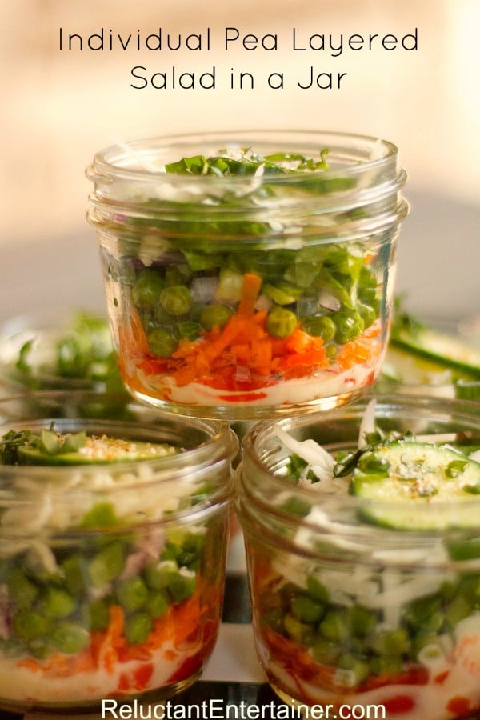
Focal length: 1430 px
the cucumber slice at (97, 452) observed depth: 38.2 cm.
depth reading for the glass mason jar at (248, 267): 36.8 cm.
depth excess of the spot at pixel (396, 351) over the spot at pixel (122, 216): 10.2 cm.
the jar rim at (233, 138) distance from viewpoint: 45.1 cm.
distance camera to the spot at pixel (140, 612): 36.5 cm.
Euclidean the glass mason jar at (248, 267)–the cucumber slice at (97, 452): 6.5 cm.
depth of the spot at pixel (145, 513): 36.4 cm.
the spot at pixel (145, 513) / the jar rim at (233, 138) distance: 14.1 cm.
